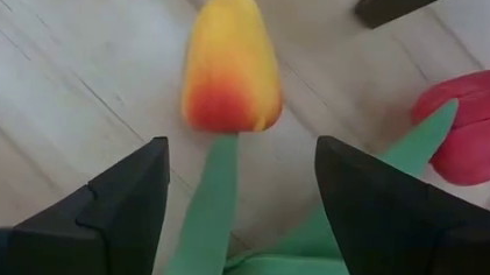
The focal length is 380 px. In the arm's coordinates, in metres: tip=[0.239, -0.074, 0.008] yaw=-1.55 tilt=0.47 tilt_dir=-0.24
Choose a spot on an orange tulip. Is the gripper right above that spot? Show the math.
Orange tulip: pixel (233, 100)
Where the gripper would land: (230, 144)
Offset right in the picture ≈ -0.002 m
Offset up in the picture ≈ 0.014 m
Picture right, in the arm's axes = (cos(yaw), sin(yaw)) = (cos(-1.55), sin(-1.55)) = (0.021, -1.000)
Picture up, in the arm's axes = (-sin(yaw), cos(yaw)) = (1.000, 0.021)
Move = offset right × picture right + offset up × picture up = -0.002 × (0.021, -1.000) + 0.014 × (1.000, 0.021) = (0.014, 0.002) m
Target = tip + move = (0.239, -0.074) + (0.014, 0.002) = (0.253, -0.072) m
Distance to move = √(0.014² + 0.002²) = 0.014 m
Lined up (within 0.02 m)? 0.014 < 0.02, so yes
